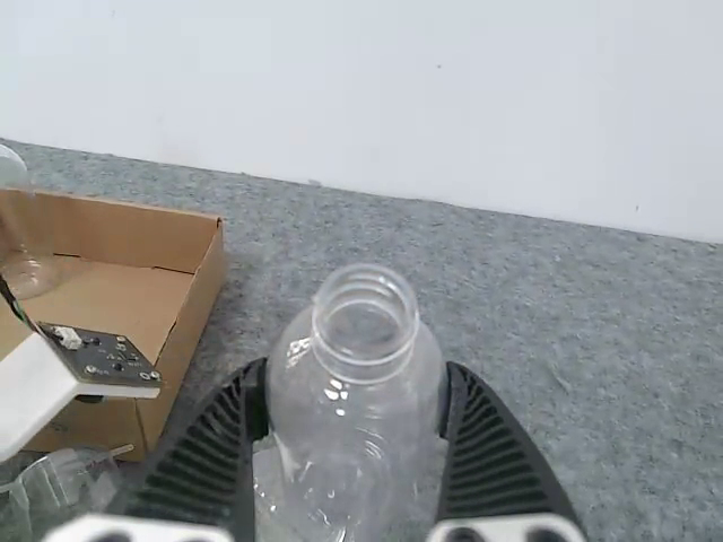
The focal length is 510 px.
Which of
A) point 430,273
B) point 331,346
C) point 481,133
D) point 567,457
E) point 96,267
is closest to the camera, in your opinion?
point 331,346

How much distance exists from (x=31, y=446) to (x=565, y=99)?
468 millimetres

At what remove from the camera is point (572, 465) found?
0.30m

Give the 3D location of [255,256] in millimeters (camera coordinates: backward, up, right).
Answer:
(-411, 12, -95)

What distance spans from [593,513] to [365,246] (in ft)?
0.85

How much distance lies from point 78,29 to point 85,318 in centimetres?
26.0

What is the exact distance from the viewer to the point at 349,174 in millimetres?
506

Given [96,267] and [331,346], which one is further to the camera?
[96,267]

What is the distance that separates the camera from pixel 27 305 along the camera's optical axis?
0.33 meters

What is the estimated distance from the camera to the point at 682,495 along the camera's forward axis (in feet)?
0.98

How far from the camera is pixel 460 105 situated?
0.46 m

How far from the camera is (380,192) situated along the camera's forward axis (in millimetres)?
518

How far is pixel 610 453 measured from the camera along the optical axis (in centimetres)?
31.4

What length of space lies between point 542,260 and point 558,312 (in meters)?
0.07

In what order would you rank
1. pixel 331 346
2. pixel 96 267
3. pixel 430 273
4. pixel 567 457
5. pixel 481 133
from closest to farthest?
1. pixel 331 346
2. pixel 567 457
3. pixel 96 267
4. pixel 430 273
5. pixel 481 133

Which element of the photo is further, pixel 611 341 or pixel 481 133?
pixel 481 133

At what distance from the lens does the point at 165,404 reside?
0.915 ft

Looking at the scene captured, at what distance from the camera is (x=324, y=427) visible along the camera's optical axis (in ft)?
0.40

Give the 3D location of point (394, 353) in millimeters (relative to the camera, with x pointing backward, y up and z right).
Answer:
(-114, -18, 5)

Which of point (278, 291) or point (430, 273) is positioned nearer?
point (278, 291)

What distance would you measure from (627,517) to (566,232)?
0.29 metres

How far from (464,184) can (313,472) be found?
1.376ft

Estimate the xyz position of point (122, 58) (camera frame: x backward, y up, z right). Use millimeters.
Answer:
(-442, 185, -216)
